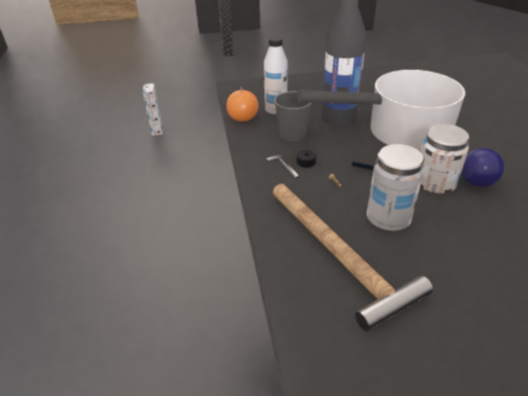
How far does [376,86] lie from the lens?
0.888 meters

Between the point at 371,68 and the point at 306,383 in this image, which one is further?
the point at 371,68

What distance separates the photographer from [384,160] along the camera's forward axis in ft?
2.097

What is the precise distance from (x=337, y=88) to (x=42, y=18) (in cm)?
365.0

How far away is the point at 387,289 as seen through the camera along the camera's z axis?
1.904ft

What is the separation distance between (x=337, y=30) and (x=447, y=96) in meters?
0.278

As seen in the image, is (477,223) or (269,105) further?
(269,105)

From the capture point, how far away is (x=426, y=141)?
0.737m

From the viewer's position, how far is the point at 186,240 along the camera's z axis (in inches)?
63.60

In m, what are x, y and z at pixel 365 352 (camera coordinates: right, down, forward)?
(0.123, 0.188, 0.539)

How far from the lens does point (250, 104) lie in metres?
0.943

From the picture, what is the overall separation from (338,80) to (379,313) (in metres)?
0.509

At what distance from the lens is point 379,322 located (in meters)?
0.554

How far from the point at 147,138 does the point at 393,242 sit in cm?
171.7

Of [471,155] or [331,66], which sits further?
[331,66]

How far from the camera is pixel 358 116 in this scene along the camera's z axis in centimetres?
98.6

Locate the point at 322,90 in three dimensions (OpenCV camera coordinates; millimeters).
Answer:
(143, -265, 1092)
